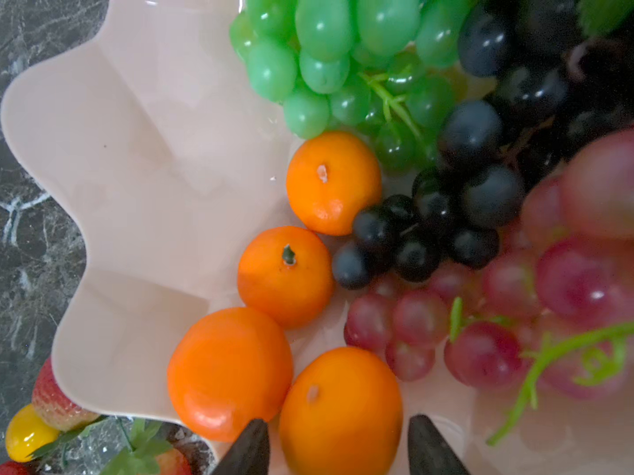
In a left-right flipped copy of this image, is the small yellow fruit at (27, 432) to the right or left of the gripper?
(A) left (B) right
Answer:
B
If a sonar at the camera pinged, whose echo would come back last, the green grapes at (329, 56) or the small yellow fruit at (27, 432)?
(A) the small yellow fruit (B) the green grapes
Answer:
A
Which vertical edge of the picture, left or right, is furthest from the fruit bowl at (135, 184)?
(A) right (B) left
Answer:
A
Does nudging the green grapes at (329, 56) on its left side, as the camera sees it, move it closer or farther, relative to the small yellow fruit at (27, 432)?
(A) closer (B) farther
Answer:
B
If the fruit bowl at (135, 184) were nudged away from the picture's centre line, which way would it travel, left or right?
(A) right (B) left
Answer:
B
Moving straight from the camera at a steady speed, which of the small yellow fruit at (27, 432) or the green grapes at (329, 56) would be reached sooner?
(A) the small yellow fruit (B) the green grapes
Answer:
B
